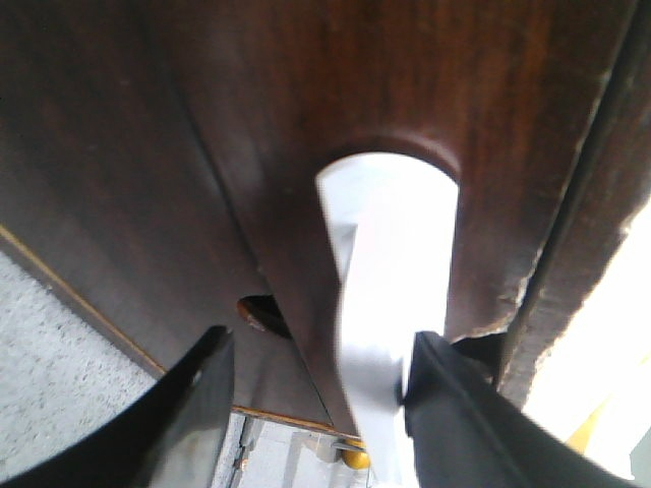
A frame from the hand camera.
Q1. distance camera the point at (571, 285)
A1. 13.1 centimeters

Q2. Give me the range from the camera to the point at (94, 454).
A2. 6.5 centimeters

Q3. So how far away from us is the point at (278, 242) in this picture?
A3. 14.7 centimeters

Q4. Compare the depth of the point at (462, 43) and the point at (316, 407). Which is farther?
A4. the point at (316, 407)

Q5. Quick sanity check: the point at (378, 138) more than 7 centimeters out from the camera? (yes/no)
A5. yes

